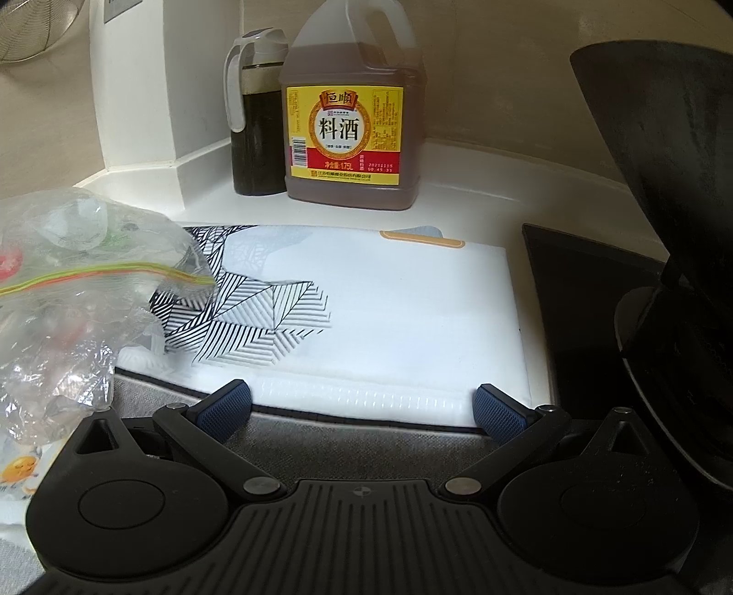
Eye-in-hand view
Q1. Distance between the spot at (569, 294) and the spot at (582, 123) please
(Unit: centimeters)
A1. 25.3

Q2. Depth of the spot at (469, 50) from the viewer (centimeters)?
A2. 29.3

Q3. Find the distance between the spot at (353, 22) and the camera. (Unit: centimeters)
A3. 23.0

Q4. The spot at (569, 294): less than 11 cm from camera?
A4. No

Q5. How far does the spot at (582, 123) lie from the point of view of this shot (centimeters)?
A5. 30.5

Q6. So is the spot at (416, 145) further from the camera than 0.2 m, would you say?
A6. Yes

